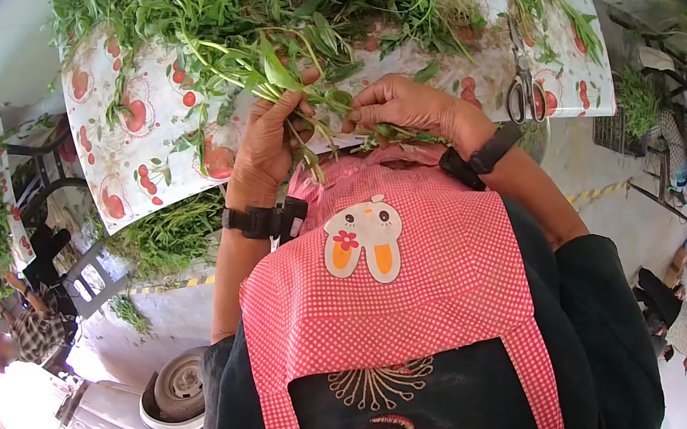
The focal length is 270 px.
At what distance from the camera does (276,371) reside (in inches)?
6.09

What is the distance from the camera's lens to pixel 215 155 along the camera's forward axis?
16.33 inches

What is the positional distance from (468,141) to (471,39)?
0.222 meters

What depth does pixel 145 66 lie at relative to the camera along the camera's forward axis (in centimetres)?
34.2

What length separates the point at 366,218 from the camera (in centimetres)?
23.0

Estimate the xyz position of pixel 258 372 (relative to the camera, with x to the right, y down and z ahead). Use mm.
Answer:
(-58, 107, 157)

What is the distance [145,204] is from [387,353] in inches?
21.02

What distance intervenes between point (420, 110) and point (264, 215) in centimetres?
20.8

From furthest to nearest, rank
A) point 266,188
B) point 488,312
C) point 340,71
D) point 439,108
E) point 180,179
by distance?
point 180,179, point 340,71, point 266,188, point 439,108, point 488,312

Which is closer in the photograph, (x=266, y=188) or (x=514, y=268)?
(x=514, y=268)

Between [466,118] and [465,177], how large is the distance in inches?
3.21

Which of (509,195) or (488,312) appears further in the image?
(509,195)

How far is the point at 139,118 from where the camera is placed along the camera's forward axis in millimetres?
377

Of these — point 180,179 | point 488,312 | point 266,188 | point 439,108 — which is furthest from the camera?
point 180,179

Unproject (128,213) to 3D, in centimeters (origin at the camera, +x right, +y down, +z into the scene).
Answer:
(-46.3, -1.0, 45.7)

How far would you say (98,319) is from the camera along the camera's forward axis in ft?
5.129

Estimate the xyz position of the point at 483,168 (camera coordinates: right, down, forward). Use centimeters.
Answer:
(15.7, -5.4, 27.6)

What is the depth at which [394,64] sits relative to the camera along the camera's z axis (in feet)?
1.193

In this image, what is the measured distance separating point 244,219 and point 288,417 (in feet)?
0.693

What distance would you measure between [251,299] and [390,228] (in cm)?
12.8

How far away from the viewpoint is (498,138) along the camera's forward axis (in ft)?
0.819

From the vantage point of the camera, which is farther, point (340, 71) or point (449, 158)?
point (340, 71)

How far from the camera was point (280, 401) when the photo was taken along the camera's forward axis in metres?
0.139
